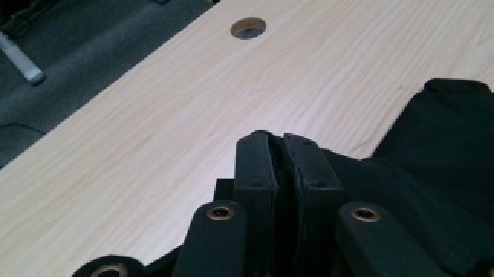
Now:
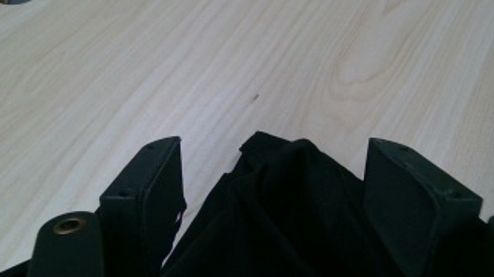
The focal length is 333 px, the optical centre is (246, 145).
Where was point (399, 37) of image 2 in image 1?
[490, 57]
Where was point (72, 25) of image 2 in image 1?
[283, 49]
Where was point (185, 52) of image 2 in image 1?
[355, 64]
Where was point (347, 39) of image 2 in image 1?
[455, 57]
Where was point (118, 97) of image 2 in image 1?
[319, 85]
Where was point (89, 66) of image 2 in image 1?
[299, 70]
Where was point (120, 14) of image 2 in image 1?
[311, 44]
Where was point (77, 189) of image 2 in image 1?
[306, 126]
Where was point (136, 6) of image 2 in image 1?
[320, 40]
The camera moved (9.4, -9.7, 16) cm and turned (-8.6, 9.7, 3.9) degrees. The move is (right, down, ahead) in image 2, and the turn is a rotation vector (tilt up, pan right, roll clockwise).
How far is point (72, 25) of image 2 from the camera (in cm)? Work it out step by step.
Same point in image 1: (283, 49)
Lens distortion: small
Corrected for the turn = (283, 49) rotated by (8.6, -9.7, -3.9) degrees = (218, -8)
Shift in x = 218 - 72 = 146 px
Pixels from centre = 218 - 246 = -28 px
Depth = (focal length × move right - pixels from centre × move ahead) / shift = (333 × 9.4 - (-28) × 16) / 146 = (3130.2 - (-448)) / 146 = 3578.2 / 146 = 24.5 cm
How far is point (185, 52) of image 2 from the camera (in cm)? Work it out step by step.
Same point in image 1: (355, 64)
Lens distortion: small
Corrected for the turn = (355, 64) rotated by (8.6, -9.7, -3.9) degrees = (292, 7)
Shift in x = 292 - 185 = 107 px
Pixels from centre = 292 - 246 = 46 px
Depth = (focal length × move right - pixels from centre × move ahead) / shift = (333 × 9.4 - 46 × 16) / 107 = (3130.2 - 736) / 107 = 2394.2 / 107 = 22.4 cm
